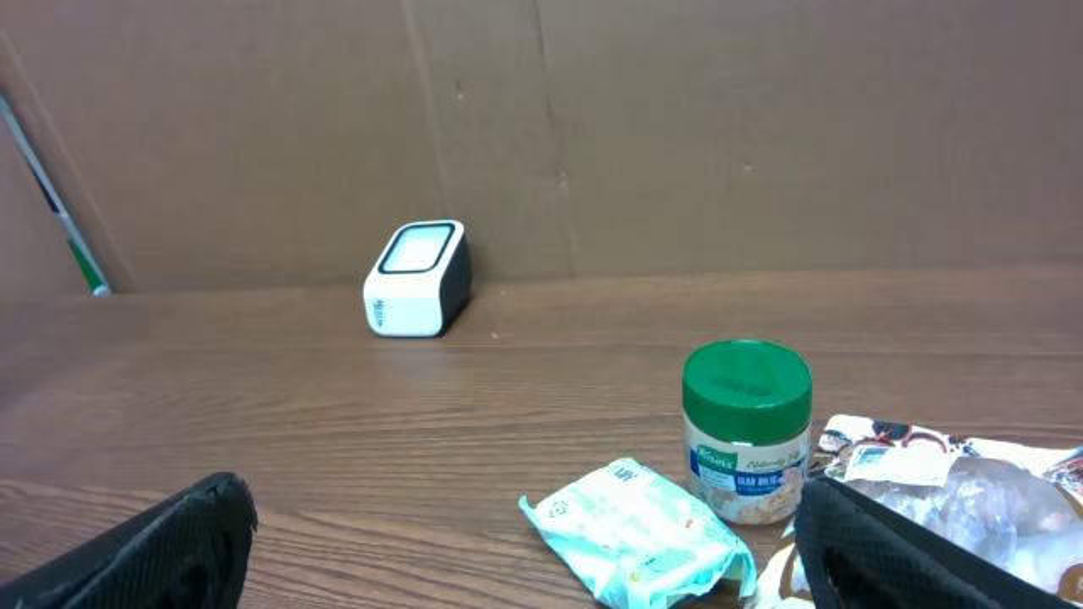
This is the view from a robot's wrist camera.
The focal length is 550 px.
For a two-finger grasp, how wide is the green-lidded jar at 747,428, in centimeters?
6.3 centimeters

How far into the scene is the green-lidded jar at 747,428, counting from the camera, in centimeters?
27.3 centimeters

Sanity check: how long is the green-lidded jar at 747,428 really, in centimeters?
10.1 centimeters

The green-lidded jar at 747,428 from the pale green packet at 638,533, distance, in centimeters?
7.7 centimeters

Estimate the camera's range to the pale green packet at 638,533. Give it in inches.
11.0 inches

